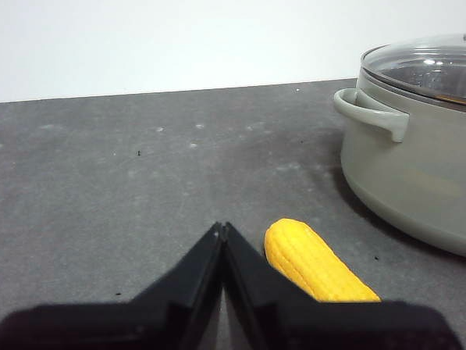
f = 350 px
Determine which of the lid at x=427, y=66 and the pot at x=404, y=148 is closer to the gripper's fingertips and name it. the pot
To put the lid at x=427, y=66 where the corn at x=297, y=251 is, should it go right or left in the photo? left
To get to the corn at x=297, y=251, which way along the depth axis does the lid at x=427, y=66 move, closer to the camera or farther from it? closer
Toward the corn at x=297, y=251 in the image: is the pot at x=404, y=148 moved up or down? down
